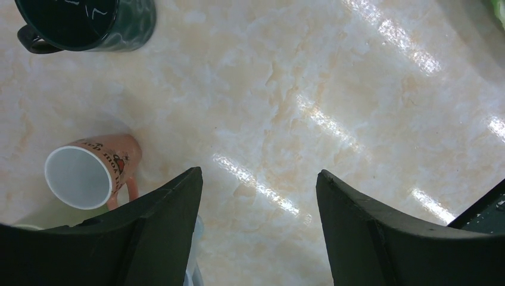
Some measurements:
<question>Determine whether the mug near x=72, y=25 is within 10 cm of the end-effector fingertips.</question>
<answer>no</answer>
